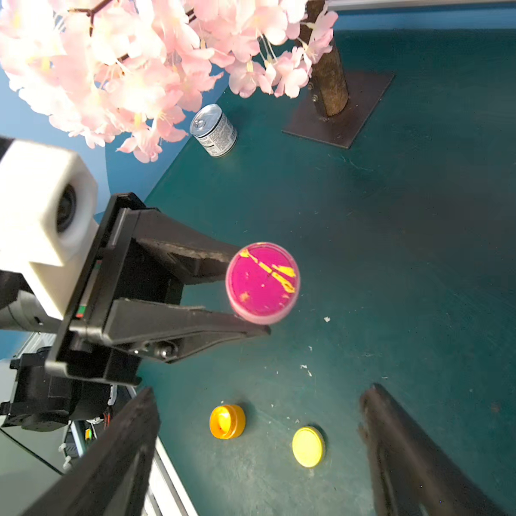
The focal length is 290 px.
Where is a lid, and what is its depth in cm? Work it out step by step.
Pixel: (263, 282)
Opposite edges: (257, 323), (268, 242)
Size in pixels = √((268 − 257)² + (323 − 242)²) = 82 px
Actual size ≈ 3.5 cm
Distance from the camera = focal length × actual size ÷ size in pixels = 290 × 3.5 ÷ 82 = 12.4 cm
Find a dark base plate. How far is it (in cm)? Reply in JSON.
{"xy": [348, 127], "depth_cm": 46.8}
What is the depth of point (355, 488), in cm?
28.4
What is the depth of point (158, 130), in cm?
21.5
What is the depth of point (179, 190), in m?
0.624
